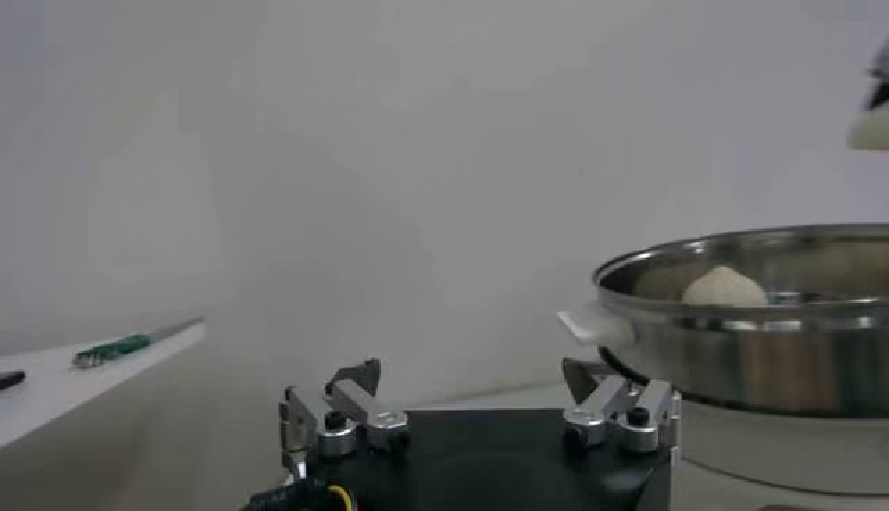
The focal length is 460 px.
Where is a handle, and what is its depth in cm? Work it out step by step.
Position in the image: (597, 327)
Endpoints: (572, 335), (621, 318)
Span in pixels = √((621 - 572)² + (335 - 318)²) = 52 px
Physical span ≈ 4.2 cm
Distance from the camera = focal length × physical span / span in pixels = 460 × 4.2 / 52 = 37.2 cm
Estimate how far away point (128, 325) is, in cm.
67.1
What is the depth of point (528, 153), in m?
0.673
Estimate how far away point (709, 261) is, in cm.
51.7
